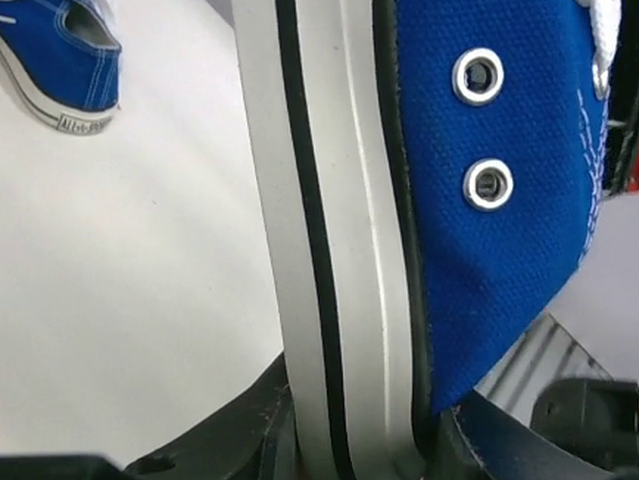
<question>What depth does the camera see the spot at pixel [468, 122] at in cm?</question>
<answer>9 cm</answer>
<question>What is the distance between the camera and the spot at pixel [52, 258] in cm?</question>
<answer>39 cm</answer>
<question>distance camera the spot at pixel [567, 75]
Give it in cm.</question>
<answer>9 cm</answer>
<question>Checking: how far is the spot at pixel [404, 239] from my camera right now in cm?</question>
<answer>9 cm</answer>
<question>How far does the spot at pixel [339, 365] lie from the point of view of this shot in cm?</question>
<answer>10 cm</answer>
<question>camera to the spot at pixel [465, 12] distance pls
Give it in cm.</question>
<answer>9 cm</answer>
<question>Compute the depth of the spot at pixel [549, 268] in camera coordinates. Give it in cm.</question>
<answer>10 cm</answer>
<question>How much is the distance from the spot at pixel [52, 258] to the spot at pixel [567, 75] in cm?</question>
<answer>37 cm</answer>
